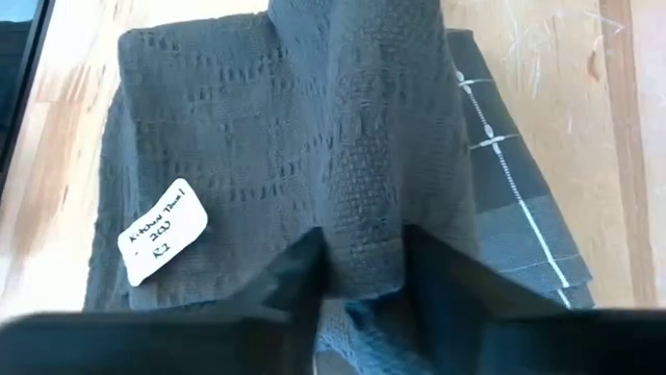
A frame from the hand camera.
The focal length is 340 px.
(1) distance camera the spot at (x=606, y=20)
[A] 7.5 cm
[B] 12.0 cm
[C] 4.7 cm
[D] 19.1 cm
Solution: [D] 19.1 cm
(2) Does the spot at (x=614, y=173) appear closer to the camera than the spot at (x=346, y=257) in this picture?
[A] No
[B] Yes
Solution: [A] No
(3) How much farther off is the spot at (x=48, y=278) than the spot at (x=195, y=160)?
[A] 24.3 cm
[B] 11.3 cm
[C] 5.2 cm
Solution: [C] 5.2 cm
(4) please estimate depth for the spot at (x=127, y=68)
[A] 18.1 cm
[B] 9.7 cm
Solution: [A] 18.1 cm
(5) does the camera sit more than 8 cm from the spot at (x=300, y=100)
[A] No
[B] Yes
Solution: [B] Yes
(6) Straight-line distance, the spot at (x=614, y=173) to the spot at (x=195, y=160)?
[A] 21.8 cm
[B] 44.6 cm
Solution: [A] 21.8 cm
